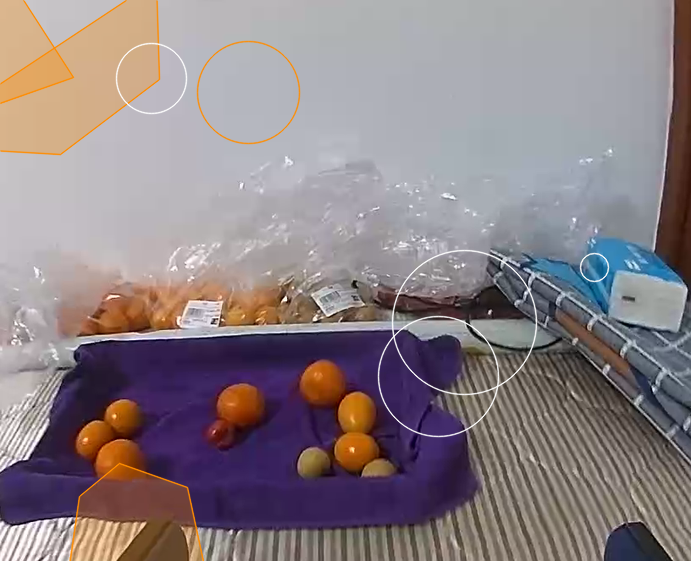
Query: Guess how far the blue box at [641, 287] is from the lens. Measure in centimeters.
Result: It's 47.9 centimeters away.
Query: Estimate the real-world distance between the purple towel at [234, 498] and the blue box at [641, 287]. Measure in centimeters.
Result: Straight line: 43.6 centimeters.
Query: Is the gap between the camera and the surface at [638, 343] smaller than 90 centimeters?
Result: yes
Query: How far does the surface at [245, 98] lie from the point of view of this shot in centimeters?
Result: The depth is 61.0 centimeters.
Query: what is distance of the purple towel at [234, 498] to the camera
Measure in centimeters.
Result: That's 33.1 centimeters.
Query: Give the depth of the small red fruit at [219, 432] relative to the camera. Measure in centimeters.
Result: Roughly 41.2 centimeters.
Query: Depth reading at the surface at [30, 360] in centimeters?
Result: Around 47.6 centimeters.
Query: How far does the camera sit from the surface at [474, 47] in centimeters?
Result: That's 59.2 centimeters.
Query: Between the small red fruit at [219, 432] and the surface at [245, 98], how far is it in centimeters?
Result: Around 40.3 centimeters, point to point.
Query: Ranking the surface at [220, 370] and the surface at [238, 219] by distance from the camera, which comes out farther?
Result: The surface at [238, 219], it's more distant.
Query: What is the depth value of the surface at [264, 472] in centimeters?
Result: It's about 38.3 centimeters away.
